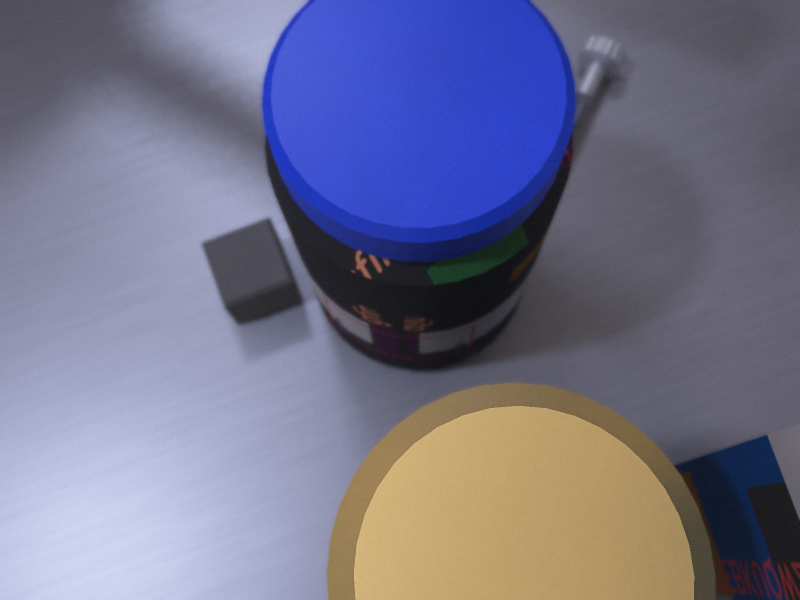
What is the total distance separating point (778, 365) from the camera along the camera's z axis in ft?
0.85

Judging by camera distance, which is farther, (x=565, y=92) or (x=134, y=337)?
(x=134, y=337)

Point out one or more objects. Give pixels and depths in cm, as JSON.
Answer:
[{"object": "jar", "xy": [419, 165], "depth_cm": 15.8}]

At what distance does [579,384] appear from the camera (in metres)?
0.26

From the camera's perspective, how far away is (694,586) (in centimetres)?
11.8

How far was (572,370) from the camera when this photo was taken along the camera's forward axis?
0.26 meters

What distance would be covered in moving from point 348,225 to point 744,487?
80mm

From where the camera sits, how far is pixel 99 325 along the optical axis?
0.27 metres

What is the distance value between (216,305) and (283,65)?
0.12 metres

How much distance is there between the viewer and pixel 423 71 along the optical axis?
0.16 metres

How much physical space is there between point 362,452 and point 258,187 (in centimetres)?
8.8

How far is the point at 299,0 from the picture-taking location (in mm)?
296

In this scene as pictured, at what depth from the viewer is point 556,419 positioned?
0.12 m

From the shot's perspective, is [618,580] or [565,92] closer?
[618,580]

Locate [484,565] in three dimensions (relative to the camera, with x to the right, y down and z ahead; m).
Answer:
(0.011, 0.035, 0.119)

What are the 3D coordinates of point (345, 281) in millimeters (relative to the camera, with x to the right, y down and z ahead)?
(-11, -4, 185)

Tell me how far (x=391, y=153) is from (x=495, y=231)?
0.02 meters
